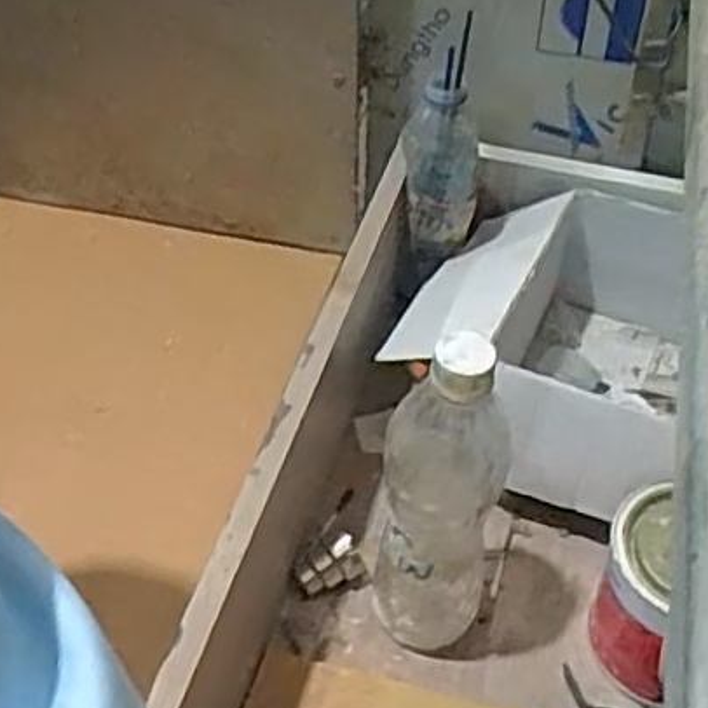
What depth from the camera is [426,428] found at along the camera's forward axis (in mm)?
521

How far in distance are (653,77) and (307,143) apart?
0.981 feet

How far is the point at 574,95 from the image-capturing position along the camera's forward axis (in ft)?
2.587

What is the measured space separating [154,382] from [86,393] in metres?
0.078

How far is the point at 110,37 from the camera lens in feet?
2.726

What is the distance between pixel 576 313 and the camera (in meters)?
0.854

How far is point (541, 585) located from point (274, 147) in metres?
0.437

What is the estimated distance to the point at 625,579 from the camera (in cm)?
58.0

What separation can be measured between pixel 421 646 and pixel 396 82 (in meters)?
0.441

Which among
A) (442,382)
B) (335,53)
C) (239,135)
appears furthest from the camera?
(239,135)

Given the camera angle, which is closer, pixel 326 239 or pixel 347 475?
pixel 347 475

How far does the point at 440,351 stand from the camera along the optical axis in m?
0.499

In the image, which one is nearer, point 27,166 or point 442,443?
point 442,443

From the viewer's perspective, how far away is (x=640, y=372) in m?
0.813

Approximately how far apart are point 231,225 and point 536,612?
46.4 centimetres

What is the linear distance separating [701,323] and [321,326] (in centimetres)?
44.6

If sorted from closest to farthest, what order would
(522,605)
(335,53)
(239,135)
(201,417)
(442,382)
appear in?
(442,382) → (522,605) → (335,53) → (239,135) → (201,417)

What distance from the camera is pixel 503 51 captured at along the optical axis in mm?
787

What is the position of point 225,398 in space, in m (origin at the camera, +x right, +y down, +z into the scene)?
(-0.136, 0.047, 1.077)

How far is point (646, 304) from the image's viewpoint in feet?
2.717

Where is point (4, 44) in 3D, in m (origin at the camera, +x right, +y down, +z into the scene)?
(-0.302, -0.268, 0.861)

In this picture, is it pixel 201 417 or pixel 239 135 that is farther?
pixel 201 417

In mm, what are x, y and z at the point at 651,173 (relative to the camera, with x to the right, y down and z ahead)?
(238, -144, 784)
